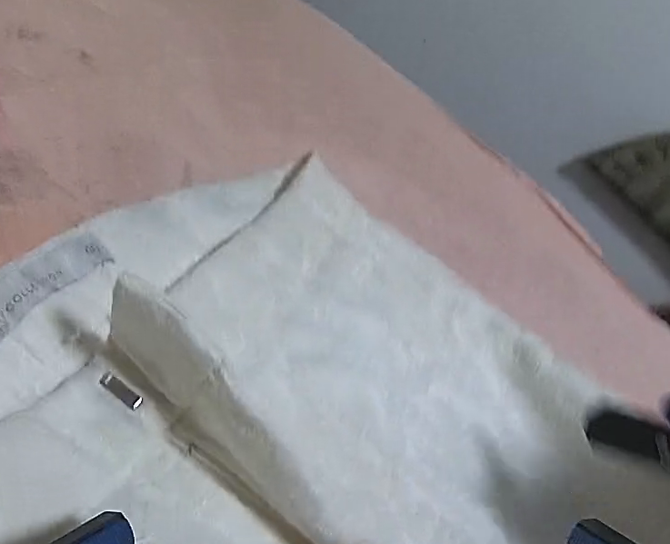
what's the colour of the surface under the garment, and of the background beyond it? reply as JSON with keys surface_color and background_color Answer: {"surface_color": "pink", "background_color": "grey"}
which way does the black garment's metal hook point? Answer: the garment is white, not black
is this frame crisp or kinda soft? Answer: It's fairly soft, with the dark item at the right edge noticeably blurred.
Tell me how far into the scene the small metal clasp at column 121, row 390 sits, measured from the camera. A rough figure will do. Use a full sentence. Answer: The scene depth at the small metal clasp at column 121, row 390 is 19 centimeters.
